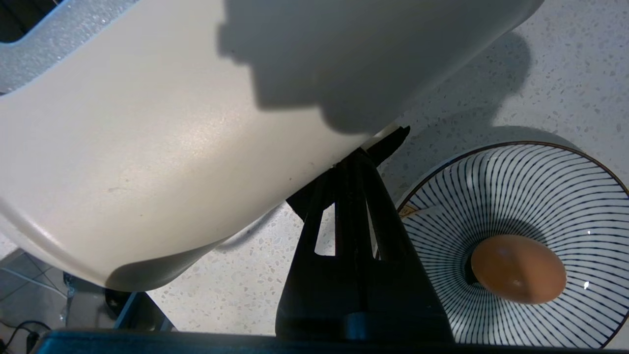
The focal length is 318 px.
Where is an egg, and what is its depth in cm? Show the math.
Position in the image: (518, 268)
Edge pixels: (508, 299), (528, 238)
Apparent span = sqrt((528 - 508)^2 + (299 - 238)^2) = 64 px
Real span: about 4.0 cm
Distance = focal length * real span / apparent span = 318 * 4.0 / 64 = 19.9 cm
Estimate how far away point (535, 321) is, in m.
0.24
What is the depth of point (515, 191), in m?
0.21
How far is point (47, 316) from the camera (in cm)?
107.3
